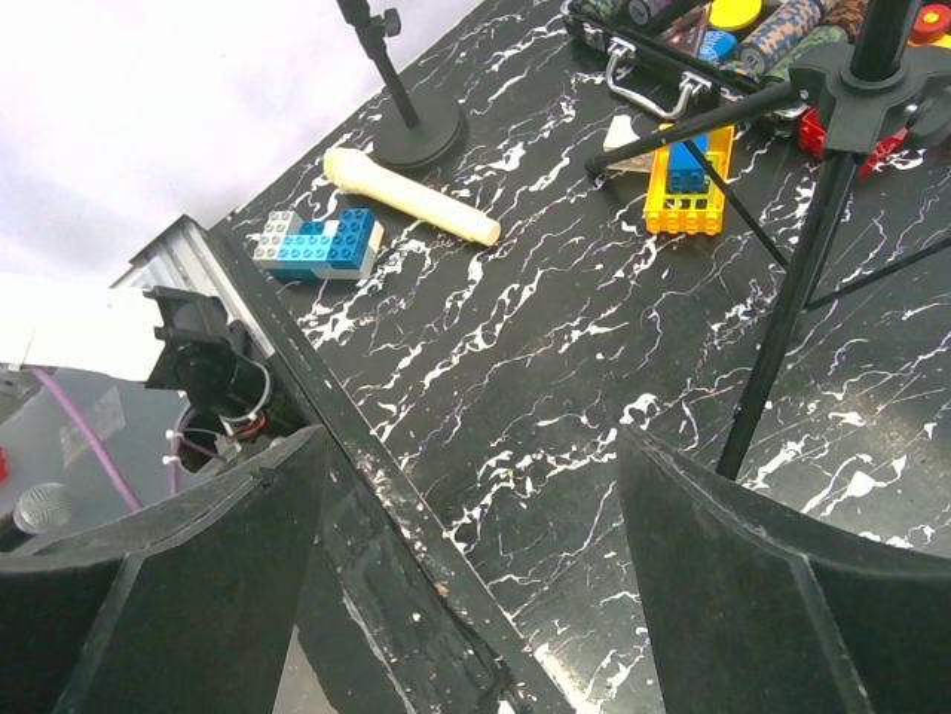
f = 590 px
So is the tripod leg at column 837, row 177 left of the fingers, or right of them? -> Hmm, right.
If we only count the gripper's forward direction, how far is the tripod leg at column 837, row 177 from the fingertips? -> About 0.161 metres, forward only.
